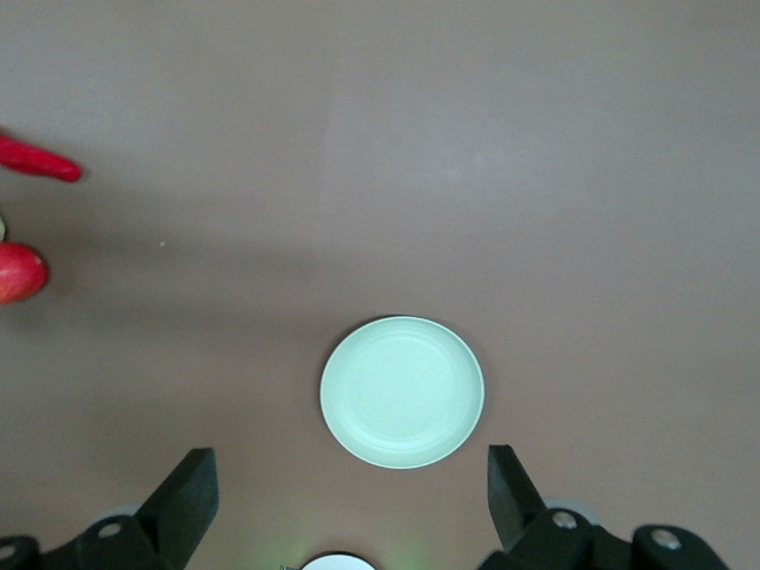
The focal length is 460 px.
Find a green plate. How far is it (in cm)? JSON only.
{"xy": [401, 391], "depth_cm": 64.5}
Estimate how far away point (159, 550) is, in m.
0.11
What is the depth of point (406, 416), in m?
0.65
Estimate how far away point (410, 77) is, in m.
0.57
